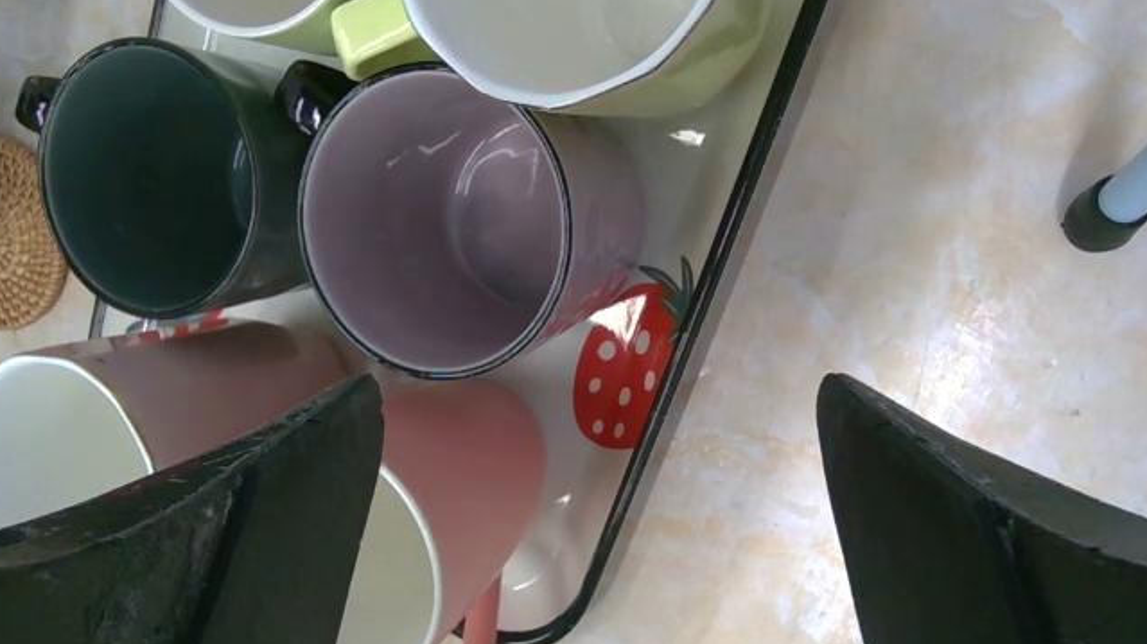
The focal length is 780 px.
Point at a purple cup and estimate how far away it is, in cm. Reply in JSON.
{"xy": [474, 217], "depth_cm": 29.8}
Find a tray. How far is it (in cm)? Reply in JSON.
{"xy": [706, 153], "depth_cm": 27.7}
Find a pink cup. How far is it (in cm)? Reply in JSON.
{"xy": [464, 449], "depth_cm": 25.1}
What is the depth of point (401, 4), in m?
0.197
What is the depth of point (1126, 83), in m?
0.239
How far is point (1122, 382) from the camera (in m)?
0.249
